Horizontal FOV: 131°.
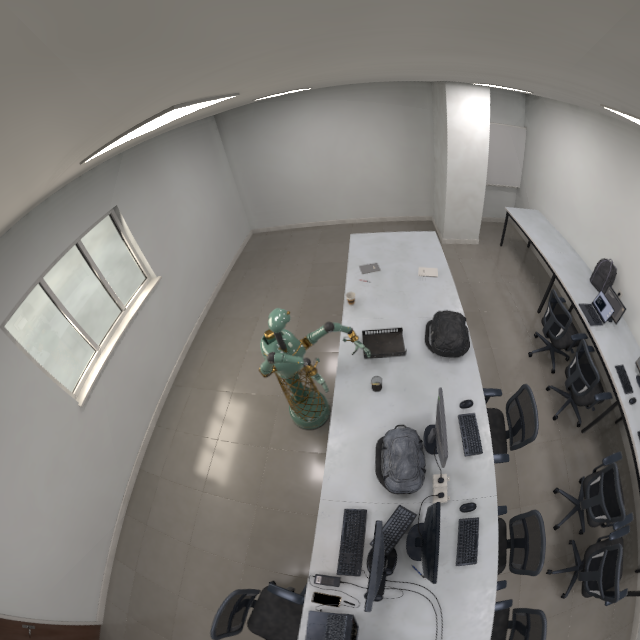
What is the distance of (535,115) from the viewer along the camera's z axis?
271.4cm

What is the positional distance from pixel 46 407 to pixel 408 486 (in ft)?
9.493

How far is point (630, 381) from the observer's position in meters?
1.368

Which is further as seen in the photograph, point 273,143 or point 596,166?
point 273,143

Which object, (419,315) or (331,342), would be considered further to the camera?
(331,342)

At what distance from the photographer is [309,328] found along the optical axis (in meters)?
3.573

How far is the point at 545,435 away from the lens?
6.544 feet

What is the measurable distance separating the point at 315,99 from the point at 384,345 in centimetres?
413.8

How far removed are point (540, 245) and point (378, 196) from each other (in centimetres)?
303.3

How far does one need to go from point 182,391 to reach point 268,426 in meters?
1.320

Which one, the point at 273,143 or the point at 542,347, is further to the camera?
the point at 273,143

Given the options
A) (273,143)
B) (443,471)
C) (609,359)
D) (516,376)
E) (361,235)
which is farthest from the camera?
(273,143)

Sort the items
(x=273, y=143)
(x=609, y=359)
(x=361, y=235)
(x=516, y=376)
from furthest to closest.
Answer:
(x=273, y=143), (x=361, y=235), (x=516, y=376), (x=609, y=359)

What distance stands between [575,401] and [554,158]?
3493 mm

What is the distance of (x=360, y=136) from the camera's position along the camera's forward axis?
4.045 m

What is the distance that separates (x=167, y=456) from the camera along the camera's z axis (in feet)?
8.465

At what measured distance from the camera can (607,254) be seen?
1.998m

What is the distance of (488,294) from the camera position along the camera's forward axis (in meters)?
3.422

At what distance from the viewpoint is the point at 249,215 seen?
5488 mm

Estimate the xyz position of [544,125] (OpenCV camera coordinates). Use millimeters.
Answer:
(3493, -3026, 2591)

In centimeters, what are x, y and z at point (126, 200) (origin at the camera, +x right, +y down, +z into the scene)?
(-220.2, -136.0, 245.7)

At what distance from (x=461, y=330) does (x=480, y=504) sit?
1.293 metres

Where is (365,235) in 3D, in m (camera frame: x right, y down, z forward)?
(0.592, -1.099, 3.503)
